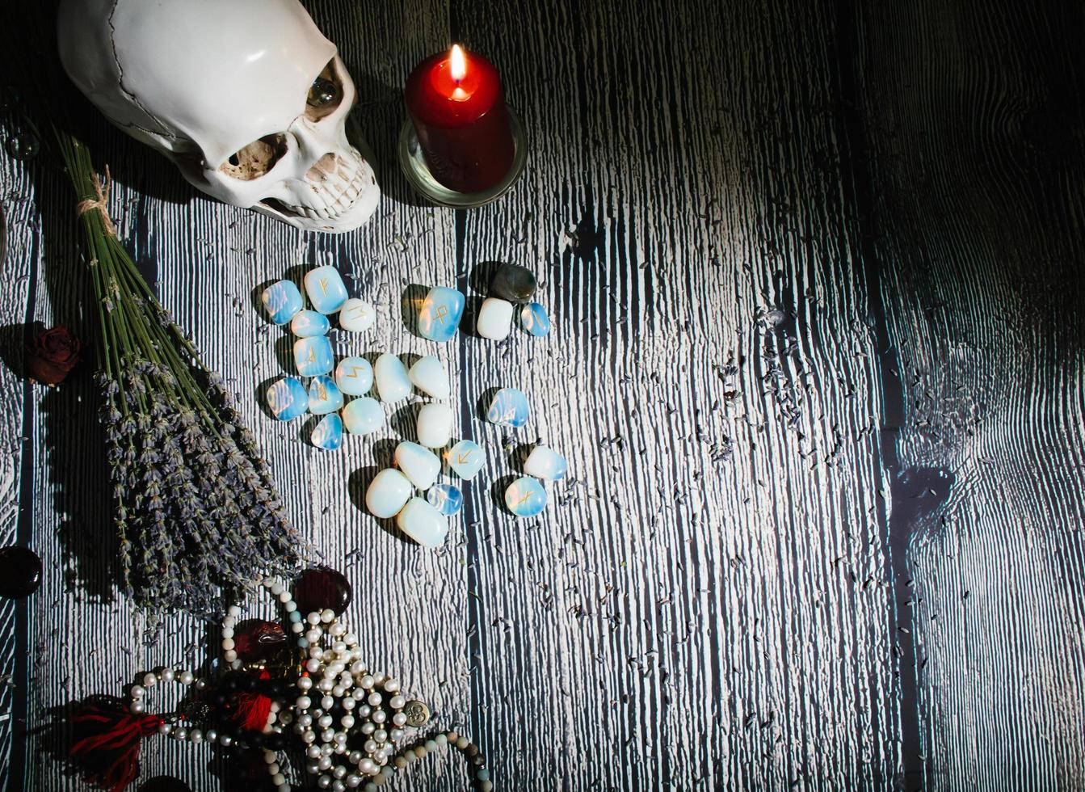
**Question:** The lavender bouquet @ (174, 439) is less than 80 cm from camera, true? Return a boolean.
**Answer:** true

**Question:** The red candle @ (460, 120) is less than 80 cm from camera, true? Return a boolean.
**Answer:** true

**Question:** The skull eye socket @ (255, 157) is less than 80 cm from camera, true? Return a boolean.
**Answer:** true

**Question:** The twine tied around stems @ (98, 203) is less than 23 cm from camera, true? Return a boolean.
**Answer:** false

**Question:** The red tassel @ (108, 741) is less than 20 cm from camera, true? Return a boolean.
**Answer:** false

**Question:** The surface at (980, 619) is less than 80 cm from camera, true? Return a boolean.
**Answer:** true

